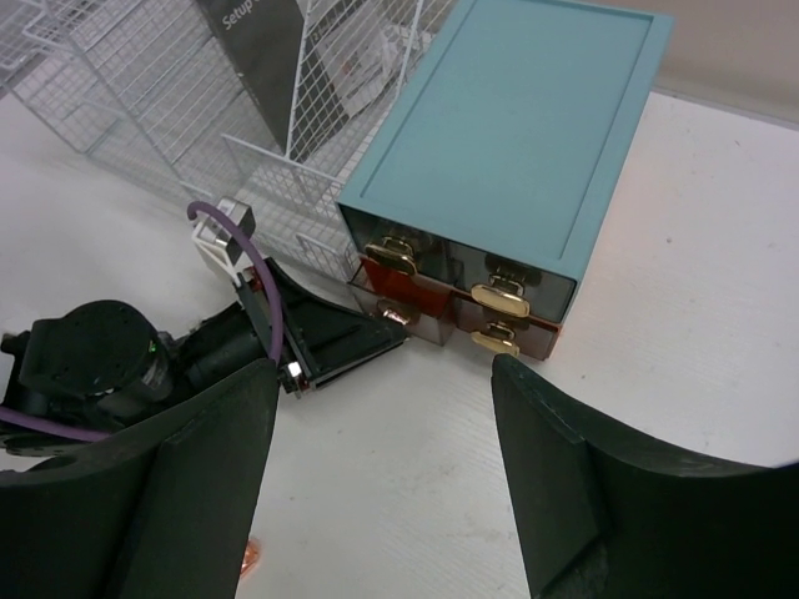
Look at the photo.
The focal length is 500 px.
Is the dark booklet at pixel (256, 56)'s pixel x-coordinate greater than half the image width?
no

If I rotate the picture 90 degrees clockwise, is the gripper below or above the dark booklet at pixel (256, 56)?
below

